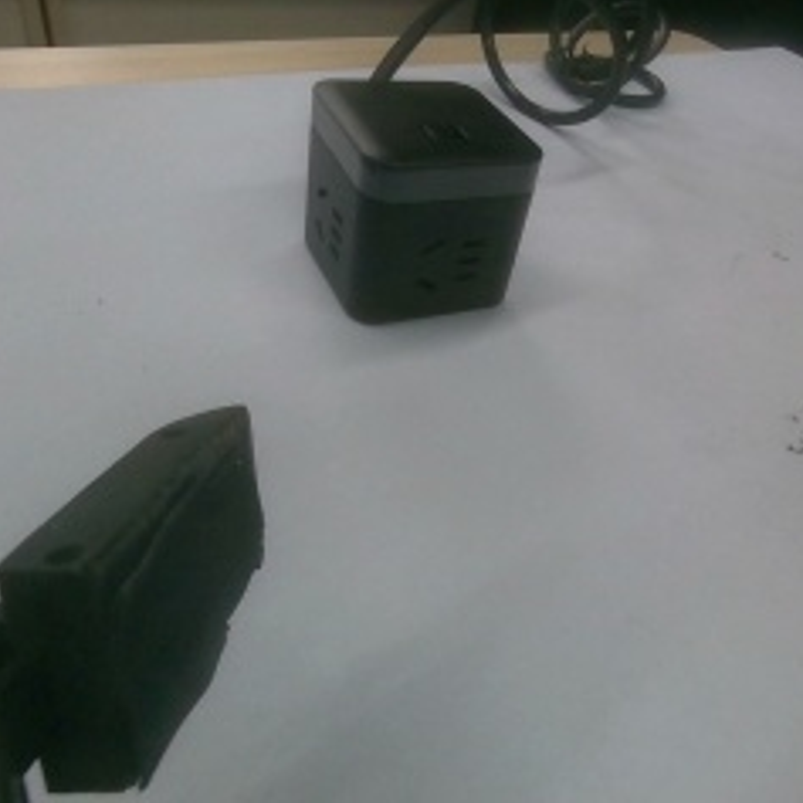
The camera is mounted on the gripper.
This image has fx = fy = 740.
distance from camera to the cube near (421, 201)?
21.4 cm

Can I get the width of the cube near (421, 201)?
7.4 cm

